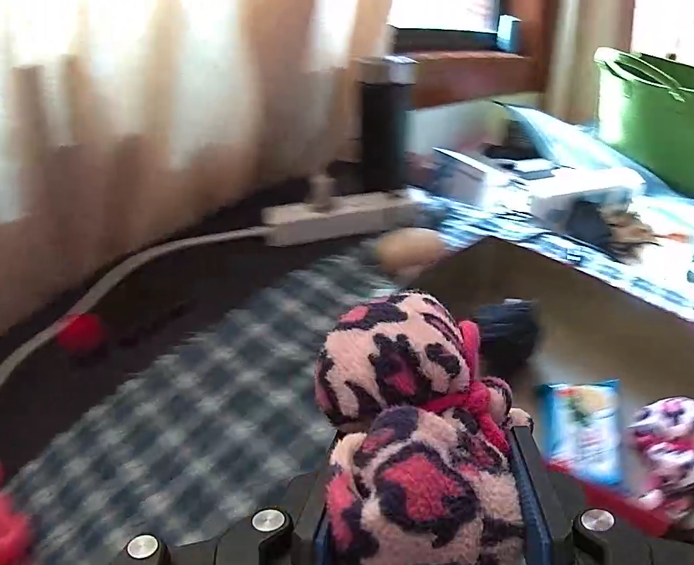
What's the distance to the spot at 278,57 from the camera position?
Somewhere near 19.1 inches.

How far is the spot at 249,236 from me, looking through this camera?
That's 19.9 inches.

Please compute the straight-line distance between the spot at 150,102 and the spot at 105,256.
About 7.5 inches.

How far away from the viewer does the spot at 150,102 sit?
Its depth is about 16.4 inches.

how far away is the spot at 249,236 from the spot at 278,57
8.8 inches

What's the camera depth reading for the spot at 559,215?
It's about 20.2 inches away.

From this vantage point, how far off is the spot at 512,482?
About 3.3 inches from the camera.

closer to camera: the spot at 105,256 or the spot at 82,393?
That's the spot at 82,393.

